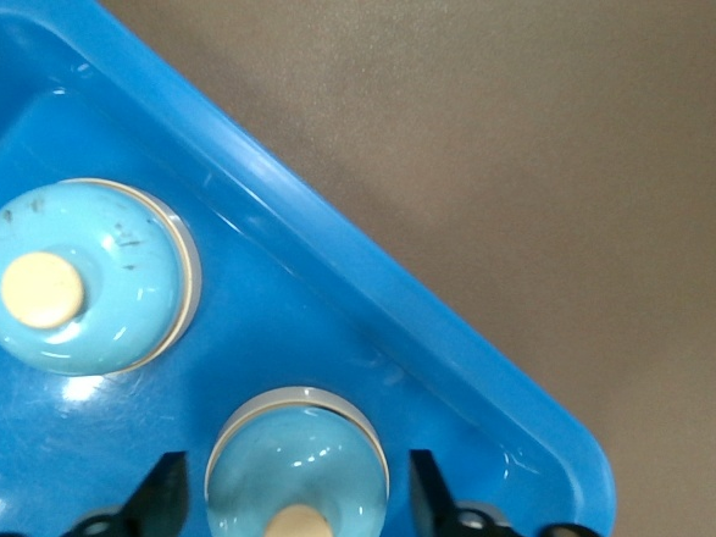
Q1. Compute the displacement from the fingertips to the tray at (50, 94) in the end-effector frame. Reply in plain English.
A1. Should be 0.080 metres to the left, 0.126 metres up and 0.005 metres forward.

